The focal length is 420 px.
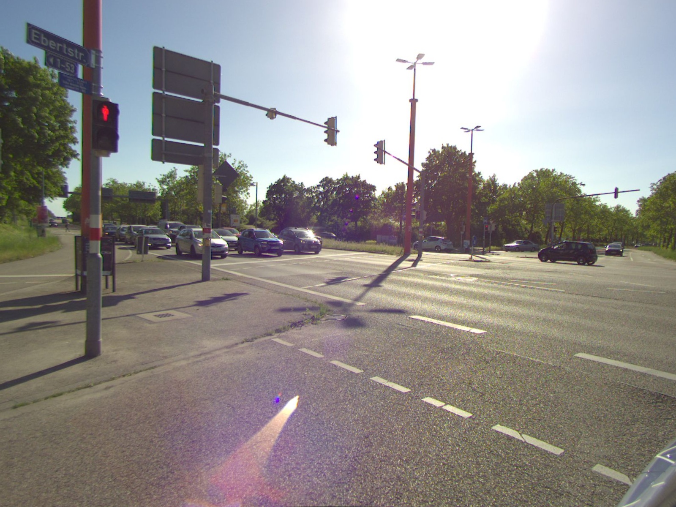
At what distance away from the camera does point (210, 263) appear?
705 inches

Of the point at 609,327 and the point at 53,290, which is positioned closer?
the point at 609,327

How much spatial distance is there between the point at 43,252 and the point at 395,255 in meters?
19.7

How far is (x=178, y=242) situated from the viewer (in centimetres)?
2306

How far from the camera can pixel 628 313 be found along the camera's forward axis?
28.5 ft

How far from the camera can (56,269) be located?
14.5 m

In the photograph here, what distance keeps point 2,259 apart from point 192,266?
26.1 ft

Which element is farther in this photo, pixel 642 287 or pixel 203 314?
pixel 642 287

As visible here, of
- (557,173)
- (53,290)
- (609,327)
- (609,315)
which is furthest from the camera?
(557,173)

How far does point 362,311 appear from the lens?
323 inches

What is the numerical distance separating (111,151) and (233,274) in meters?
9.49

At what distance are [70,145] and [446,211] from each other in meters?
45.8

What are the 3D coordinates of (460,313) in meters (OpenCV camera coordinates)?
(2.44, 1.14, 8.38)

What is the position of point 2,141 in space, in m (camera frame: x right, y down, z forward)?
(-5.88, -1.88, 7.26)

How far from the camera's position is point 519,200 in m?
60.3

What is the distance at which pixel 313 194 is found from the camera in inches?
3100

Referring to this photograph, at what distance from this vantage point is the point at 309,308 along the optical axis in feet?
27.1

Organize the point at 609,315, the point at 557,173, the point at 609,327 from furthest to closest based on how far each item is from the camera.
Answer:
the point at 557,173
the point at 609,315
the point at 609,327

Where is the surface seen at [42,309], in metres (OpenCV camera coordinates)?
(-5.31, 0.97, 7.48)

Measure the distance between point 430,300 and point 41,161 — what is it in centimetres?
3165

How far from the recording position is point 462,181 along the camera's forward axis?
60.5 metres

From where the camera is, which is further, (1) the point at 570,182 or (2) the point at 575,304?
(1) the point at 570,182

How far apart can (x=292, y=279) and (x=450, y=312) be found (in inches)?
234
